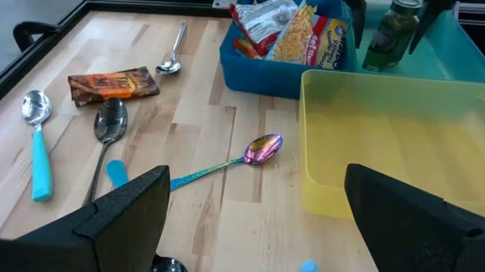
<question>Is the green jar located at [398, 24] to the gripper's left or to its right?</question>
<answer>right</answer>
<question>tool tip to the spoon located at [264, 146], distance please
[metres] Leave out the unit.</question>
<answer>0.254</answer>
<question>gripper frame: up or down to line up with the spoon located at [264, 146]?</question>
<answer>down</answer>
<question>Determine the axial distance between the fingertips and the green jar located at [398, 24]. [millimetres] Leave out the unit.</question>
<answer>373</answer>
